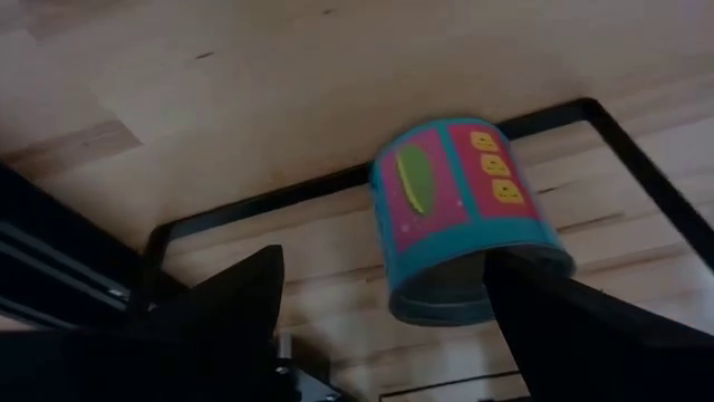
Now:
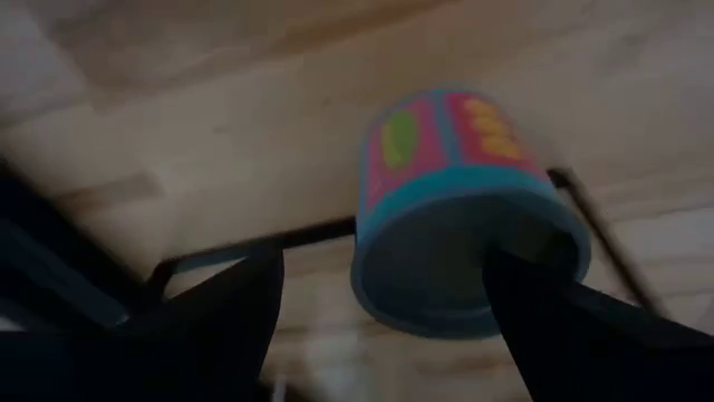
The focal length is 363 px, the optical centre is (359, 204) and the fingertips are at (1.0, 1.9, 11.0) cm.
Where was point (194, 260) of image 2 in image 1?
[191, 223]
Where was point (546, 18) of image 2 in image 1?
out of view
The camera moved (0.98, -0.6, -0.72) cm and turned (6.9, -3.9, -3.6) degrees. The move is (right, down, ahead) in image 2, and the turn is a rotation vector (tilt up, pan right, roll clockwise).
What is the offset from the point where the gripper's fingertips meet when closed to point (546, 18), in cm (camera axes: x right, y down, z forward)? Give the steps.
Same point in image 1: out of view, so can't triangulate
Depth by eye ≈ 10.4 cm
Right of the camera = (x - centre x) · depth / focal length = (546 - 359) · 10.4 / 363 = 5.4 cm
Down from the camera = (y - centre y) · depth / focal length = (18 - 204) · 10.4 / 363 = -5.3 cm
From the fingertips = (right, down, depth) - fingertips = (5.4, -5.3, 10.4) - (1.0, 1.9, 11.0) = (4.4, -7.2, -0.6) cm
Is that point where the fingertips would close? no
